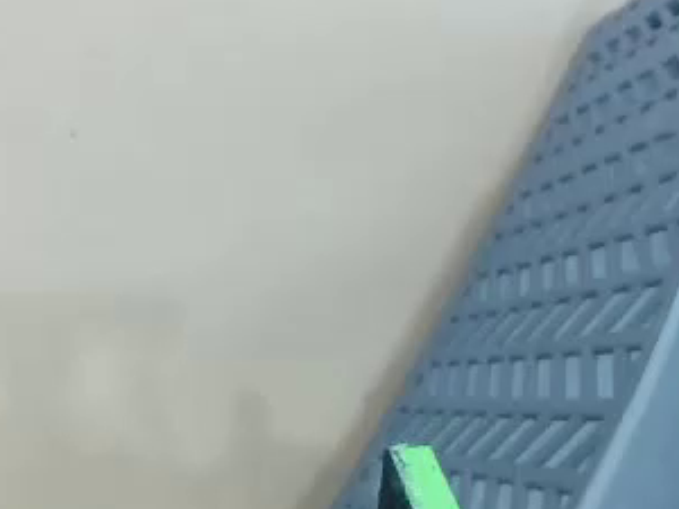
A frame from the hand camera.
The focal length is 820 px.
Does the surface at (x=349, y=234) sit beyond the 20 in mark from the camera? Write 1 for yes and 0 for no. 0
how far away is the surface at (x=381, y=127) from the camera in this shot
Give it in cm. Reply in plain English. From where the picture was taken, the surface at (x=381, y=127) is about 28.4 cm away.
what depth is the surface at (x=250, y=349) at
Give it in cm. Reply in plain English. The camera is separated from the surface at (x=250, y=349) by 25.6 cm.
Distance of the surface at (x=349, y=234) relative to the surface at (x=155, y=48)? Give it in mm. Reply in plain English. Taking depth into account, the surface at (x=155, y=48) and the surface at (x=349, y=234) are 88 mm apart.
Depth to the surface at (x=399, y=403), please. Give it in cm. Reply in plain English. Along the camera's viewing axis, the surface at (x=399, y=403) is 26.6 cm out.
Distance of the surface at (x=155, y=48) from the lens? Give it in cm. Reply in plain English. The distance between the lens and the surface at (x=155, y=48) is 25.8 cm.
